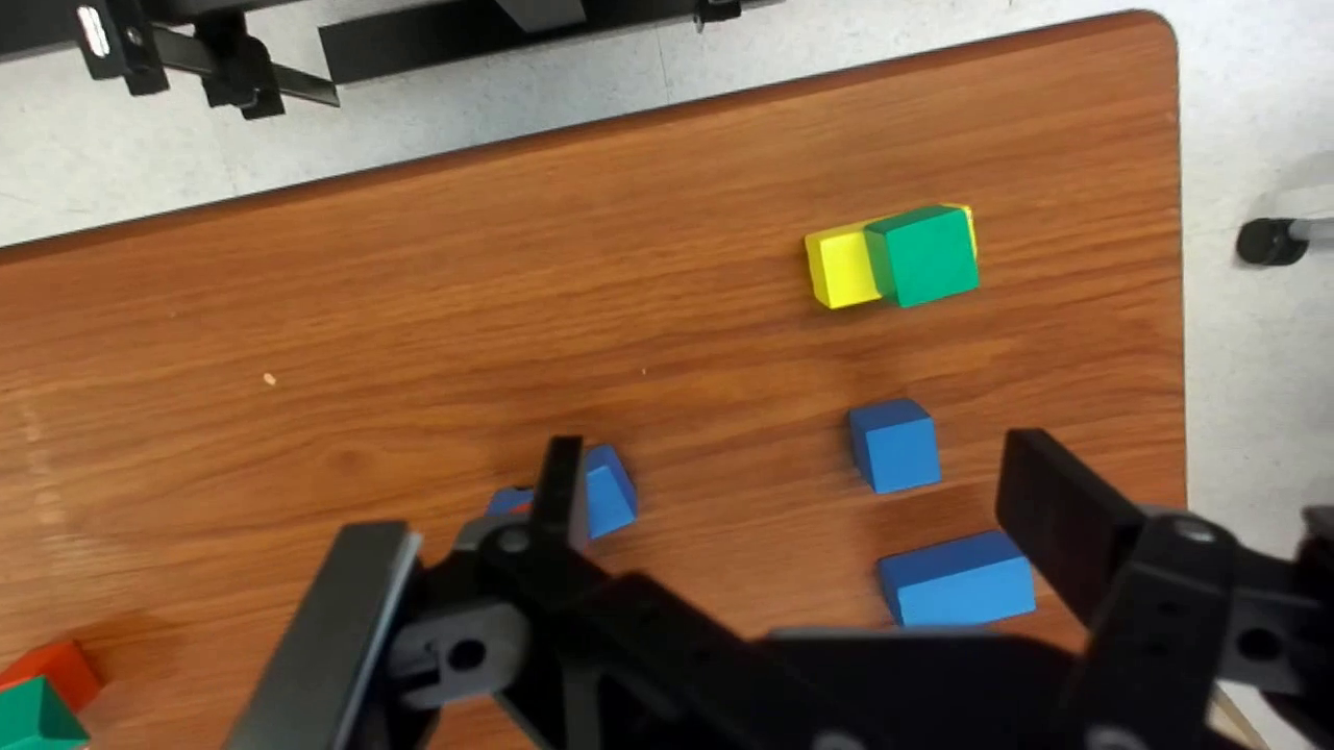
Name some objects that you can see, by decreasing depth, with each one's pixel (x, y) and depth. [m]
red block: [65, 666], 0.368 m
blue block: [983, 578], 0.345 m
blue block: [894, 445], 0.327 m
blue block: [611, 495], 0.327 m
yellow block: [840, 267], 0.307 m
green block: [927, 254], 0.278 m

